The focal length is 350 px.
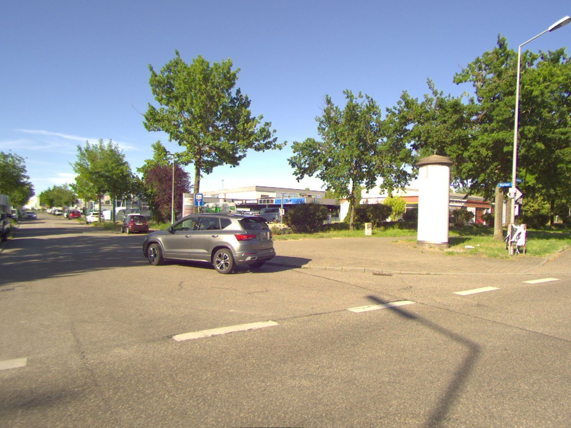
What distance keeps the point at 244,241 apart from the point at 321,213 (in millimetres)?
16067

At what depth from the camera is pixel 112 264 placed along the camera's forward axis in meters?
10.1

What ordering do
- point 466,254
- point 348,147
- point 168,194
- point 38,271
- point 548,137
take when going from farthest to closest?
point 168,194 > point 348,147 > point 548,137 > point 466,254 > point 38,271

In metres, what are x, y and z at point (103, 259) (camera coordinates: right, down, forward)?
(-5.91, 1.40, 11.19)

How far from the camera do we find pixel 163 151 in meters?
37.1

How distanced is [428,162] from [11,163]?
35.6m

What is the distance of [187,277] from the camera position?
8393 mm

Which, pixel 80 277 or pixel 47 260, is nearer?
pixel 80 277

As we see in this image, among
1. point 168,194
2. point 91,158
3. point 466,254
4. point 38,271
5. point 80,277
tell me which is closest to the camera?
point 80,277

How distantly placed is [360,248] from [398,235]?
6744 millimetres

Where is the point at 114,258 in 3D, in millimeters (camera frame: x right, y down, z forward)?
(-5589, 1402, 11243)

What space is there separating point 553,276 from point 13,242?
73.4 feet

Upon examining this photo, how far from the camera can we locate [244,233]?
29.6 feet

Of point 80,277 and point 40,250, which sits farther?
point 40,250

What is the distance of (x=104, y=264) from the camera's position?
10.0 meters

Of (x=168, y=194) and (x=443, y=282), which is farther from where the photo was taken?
(x=168, y=194)

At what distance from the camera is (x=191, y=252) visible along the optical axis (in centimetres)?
960

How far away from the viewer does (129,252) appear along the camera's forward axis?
13419 mm

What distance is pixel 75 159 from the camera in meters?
41.6

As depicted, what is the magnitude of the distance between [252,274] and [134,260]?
450 centimetres

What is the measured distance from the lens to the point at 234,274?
8.88 meters

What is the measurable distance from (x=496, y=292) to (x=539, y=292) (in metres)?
0.86

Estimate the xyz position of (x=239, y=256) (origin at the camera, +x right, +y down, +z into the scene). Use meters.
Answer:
(-1.19, 1.06, 9.07)
